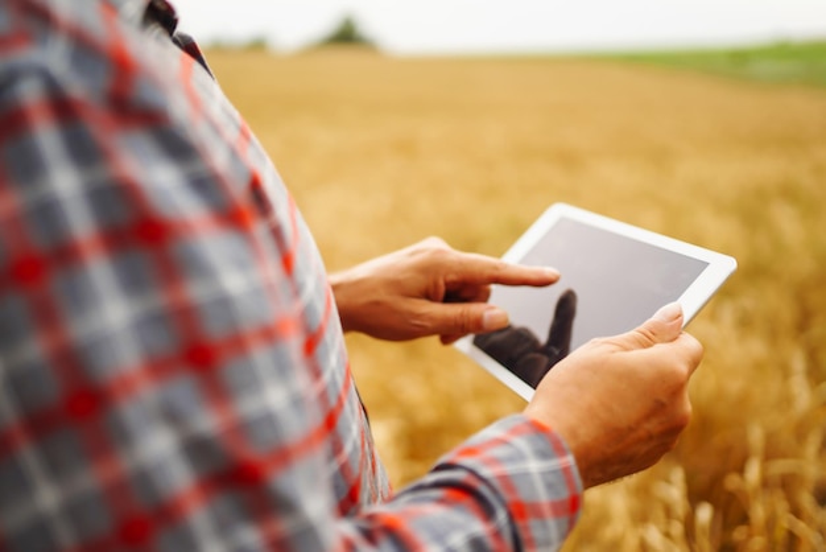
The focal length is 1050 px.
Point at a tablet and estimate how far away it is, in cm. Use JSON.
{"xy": [589, 291], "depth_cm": 86.4}
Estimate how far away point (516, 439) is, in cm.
61.9
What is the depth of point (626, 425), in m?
0.667
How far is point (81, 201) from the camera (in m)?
0.514
